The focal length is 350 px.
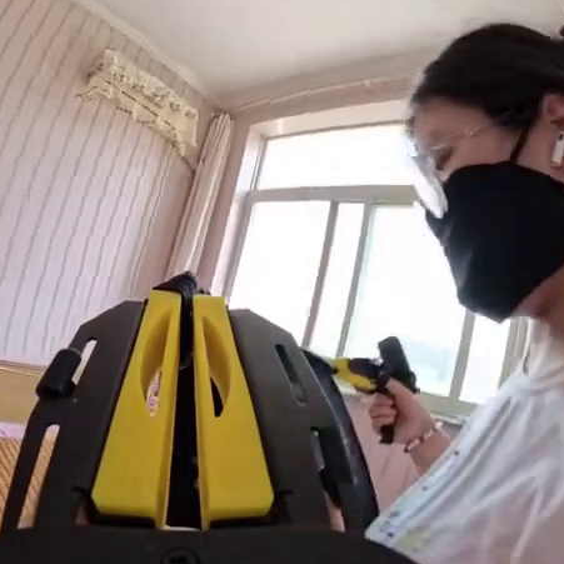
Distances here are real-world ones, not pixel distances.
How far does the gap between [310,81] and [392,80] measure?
639 millimetres

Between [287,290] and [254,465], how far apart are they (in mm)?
2586

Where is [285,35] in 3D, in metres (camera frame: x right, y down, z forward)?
(0.117, -1.735, 2.179)

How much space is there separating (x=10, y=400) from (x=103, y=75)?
81.93 inches

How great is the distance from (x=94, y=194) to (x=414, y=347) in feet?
7.566

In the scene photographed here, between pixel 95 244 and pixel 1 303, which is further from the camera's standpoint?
pixel 95 244

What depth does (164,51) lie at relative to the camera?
7.809 feet

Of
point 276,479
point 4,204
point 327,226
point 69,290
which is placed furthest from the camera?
point 327,226

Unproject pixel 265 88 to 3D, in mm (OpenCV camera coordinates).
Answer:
(-70, -1637, 2754)

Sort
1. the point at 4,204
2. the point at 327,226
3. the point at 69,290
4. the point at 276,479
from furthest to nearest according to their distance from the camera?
1. the point at 327,226
2. the point at 69,290
3. the point at 4,204
4. the point at 276,479

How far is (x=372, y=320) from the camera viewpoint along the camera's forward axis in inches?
92.01

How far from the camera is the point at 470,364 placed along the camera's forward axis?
196.6 centimetres

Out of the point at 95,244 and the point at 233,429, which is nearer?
the point at 233,429

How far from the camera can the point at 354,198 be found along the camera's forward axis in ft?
8.383

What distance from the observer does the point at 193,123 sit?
8.523ft

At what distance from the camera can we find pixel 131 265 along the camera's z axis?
94.92 inches

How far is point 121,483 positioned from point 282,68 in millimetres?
3003

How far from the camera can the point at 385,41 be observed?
2102 mm

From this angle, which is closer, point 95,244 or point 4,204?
point 4,204

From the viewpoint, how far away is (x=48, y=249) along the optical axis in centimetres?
185.3

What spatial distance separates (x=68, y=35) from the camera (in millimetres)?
1727

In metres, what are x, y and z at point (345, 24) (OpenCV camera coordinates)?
(0.517, -1.688, 2.010)

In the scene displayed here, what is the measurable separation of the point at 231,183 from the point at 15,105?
171.3 cm
